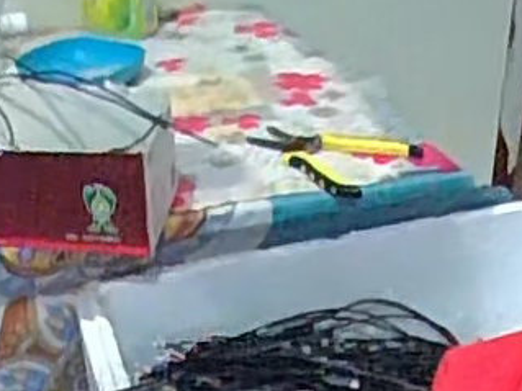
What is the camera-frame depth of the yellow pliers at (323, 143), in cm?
96.1
